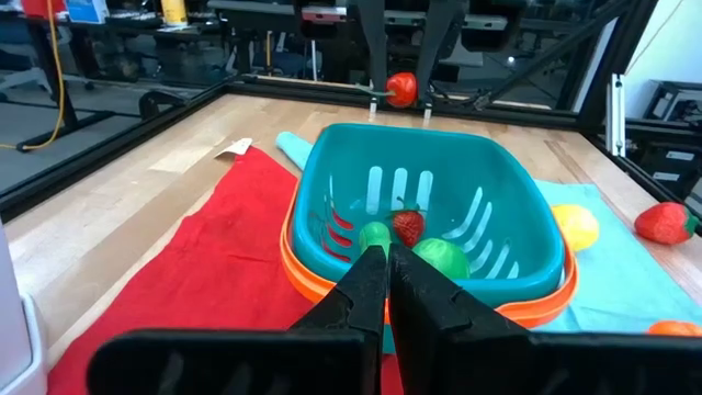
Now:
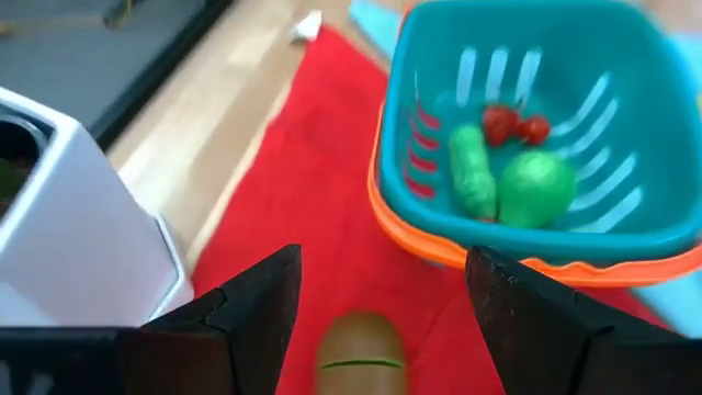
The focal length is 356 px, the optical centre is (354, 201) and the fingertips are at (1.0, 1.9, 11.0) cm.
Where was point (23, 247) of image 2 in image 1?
out of view
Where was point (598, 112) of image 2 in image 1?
[479, 217]
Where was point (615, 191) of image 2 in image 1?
[500, 272]
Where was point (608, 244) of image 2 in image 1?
[493, 285]
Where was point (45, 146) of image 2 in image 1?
out of view
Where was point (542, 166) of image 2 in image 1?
[439, 247]
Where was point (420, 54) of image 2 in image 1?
[334, 164]
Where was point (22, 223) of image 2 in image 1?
out of view
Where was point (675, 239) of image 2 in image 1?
[542, 282]
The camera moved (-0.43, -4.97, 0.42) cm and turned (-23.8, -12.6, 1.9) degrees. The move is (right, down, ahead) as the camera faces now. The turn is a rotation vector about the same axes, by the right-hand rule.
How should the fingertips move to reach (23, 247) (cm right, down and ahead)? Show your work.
In image 1: out of view, so can't triangulate
Depth ≈ 14.0 cm
Right of the camera ≈ -13.2 cm
Down from the camera ≈ 1.8 cm
From the fingertips = (right, down, depth) - fingertips = (-13.2, 1.8, 14.0) - (1.0, 1.9, 11.0) = (-14.2, -0.1, 3.0) cm
Between the fingers? no
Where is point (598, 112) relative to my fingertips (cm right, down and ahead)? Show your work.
In image 1: (479, 217)
Lens distortion: small
Without the rotation = (479, 217) rotated by (23.8, 12.6, -1.9) degrees = (590, 48)
Shift in y = 48 - 112 = -64 px
Pixels from centre = 48 - 201 = -153 px
Depth = (focal length * move down - pixels from centre * move ahead) / shift = (356 * (-4.97) - (-153) * 0.42) / (-64) = (-1769.32 - (-64.26)) / (-64) = -1705.06 / (-64) = 26.6 cm
Right of the camera ≈ 18.4 cm
Down from the camera ≈ -6.8 cm
From the fingertips = (right, down, depth) - fingertips = (18.4, -6.8, 26.6) - (1.0, 1.9, 11.0) = (17.4, -8.7, 15.6) cm
Between the fingers? no
